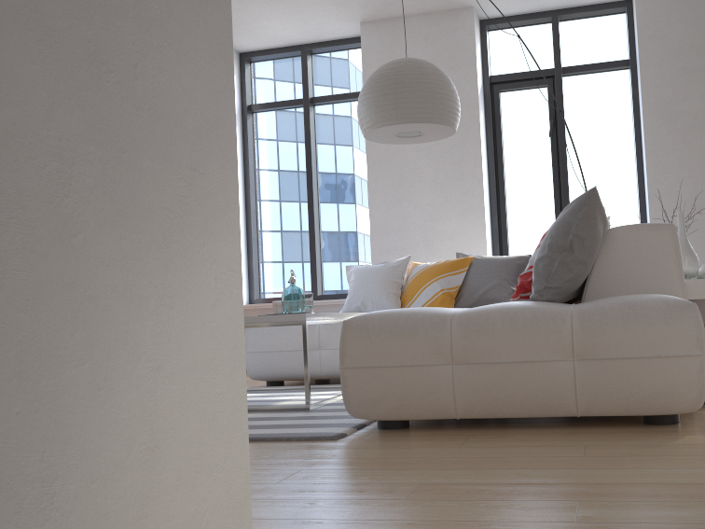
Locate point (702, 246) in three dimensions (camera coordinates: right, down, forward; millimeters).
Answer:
(2729, -139, 6322)

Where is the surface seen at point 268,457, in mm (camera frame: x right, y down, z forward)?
(-254, 584, 2508)

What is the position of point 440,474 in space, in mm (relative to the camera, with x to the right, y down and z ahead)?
(223, 532, 2080)

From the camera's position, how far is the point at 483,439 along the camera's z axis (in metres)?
2.62

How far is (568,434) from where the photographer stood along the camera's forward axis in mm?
2634

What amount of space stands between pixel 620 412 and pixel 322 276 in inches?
204

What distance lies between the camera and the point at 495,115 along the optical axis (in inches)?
286

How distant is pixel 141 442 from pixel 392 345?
2.01 m

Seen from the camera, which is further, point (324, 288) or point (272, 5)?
point (324, 288)

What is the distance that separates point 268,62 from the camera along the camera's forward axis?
800cm

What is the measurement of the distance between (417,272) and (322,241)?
2065 millimetres

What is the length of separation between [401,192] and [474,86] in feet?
3.53

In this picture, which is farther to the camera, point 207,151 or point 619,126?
point 619,126

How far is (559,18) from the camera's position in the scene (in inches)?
281

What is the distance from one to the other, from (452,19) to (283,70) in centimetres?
180

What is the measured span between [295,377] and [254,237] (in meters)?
2.77

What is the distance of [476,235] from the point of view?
22.5ft

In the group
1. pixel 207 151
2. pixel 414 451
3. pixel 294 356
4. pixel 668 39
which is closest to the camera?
pixel 207 151

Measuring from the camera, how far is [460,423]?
3.06 m

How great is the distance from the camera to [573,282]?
3.12 m

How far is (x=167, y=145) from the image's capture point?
1032mm

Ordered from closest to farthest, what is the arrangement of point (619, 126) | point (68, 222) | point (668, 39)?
1. point (68, 222)
2. point (668, 39)
3. point (619, 126)
